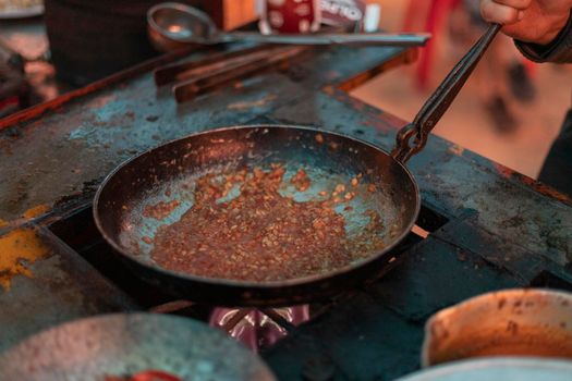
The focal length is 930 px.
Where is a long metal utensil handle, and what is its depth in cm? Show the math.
Location: (332, 38)
Opposite edges: (217, 38), (428, 38)
Apparent size = 428 - 217 = 211 px
Physical size: about 25.4 cm
Depth = focal length * physical size / apparent size = 930 * 25.4 / 211 = 112.0 cm
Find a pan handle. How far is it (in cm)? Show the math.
Location: (440, 100)
Opposite edges: (396, 159), (497, 24)
Apparent size = sqrt((497 - 396)^2 + (159 - 24)^2) = 169 px
Physical size: about 15.4 cm
Depth = focal length * physical size / apparent size = 930 * 15.4 / 169 = 84.7 cm
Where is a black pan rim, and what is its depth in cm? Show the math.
Location: (256, 284)
Opposite edges: (96, 222), (420, 209)
Apparent size = sqrt((420 - 96)^2 + (222 - 209)^2) = 324 px
Physical size: about 26.0 cm
Depth = focal length * physical size / apparent size = 930 * 26.0 / 324 = 74.6 cm
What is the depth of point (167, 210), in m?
0.88
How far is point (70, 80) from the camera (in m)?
1.27
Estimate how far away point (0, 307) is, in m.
0.77
